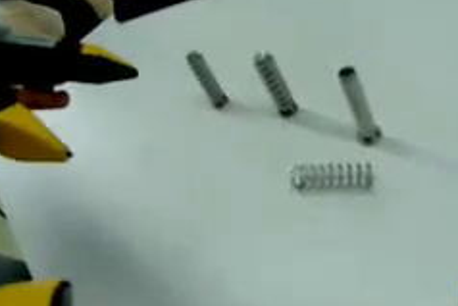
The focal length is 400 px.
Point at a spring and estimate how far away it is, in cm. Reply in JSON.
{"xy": [349, 176], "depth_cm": 24.6}
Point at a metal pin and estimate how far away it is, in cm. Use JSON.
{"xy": [366, 127], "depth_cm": 26.0}
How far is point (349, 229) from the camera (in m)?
0.221
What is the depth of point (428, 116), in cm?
26.1
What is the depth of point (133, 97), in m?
0.467
